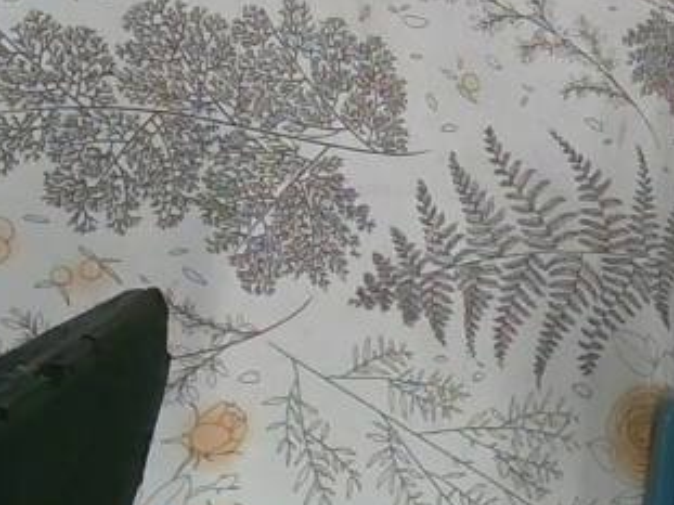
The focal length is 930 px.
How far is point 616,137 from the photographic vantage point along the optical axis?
1.247ft

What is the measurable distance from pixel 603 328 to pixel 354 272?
0.355ft

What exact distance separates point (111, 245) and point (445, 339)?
12.3cm

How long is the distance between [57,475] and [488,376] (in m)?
0.256

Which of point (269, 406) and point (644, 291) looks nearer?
point (269, 406)

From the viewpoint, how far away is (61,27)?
31.5cm

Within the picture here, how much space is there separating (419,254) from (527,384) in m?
0.066

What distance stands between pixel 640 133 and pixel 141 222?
20.9 cm

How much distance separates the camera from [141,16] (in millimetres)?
324

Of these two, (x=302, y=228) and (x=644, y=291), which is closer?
(x=302, y=228)

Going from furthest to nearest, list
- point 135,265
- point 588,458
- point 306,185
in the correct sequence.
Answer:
point 588,458
point 306,185
point 135,265

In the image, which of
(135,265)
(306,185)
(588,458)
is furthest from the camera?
(588,458)

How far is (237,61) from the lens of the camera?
33.3 cm

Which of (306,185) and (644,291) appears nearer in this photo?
(306,185)

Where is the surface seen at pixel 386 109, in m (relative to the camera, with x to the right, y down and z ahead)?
(0.019, -0.054, 0.349)

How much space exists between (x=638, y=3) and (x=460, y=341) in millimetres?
171

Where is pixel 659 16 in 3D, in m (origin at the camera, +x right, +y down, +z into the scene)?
(0.143, -0.105, 0.394)

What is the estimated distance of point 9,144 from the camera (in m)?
0.307

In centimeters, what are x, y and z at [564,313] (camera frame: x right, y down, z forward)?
(9.1, 2.4, 36.5)

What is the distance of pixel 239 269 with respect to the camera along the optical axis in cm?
32.6

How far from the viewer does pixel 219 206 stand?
0.326 meters

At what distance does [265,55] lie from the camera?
0.336 m

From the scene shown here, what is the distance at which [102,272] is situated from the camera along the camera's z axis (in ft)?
1.025
